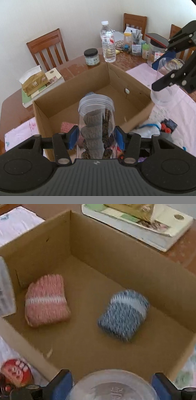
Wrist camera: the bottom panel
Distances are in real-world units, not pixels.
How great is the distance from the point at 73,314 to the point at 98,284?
0.253 feet

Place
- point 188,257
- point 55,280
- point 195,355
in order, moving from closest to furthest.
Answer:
point 195,355 < point 55,280 < point 188,257

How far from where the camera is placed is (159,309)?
0.421 m

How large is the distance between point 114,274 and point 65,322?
121mm

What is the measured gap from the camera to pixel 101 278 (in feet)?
1.525

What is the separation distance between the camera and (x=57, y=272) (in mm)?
471

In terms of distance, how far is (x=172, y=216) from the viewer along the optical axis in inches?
23.20

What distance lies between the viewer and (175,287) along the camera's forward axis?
0.369 metres

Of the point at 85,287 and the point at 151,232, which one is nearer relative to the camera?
the point at 85,287

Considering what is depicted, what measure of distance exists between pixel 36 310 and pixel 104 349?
0.116m

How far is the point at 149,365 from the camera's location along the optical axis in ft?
1.184

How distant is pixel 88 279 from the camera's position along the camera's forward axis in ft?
1.512

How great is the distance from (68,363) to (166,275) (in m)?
0.190

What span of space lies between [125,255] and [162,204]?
26.1 cm

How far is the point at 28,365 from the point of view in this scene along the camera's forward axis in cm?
32.4

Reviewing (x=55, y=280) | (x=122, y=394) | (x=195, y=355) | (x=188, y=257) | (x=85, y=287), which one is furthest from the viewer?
(x=188, y=257)

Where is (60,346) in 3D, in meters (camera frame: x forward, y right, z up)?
(0.374, -0.056, -0.065)

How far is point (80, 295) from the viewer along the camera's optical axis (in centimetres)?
43.8

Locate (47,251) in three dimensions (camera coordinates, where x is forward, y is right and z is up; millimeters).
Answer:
(435, -88, 88)

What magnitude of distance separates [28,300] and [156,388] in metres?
0.308

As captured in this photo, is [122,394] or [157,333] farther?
[157,333]

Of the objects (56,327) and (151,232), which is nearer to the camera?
(56,327)

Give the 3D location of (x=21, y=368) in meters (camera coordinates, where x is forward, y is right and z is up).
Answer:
(0.320, -0.102, -0.086)
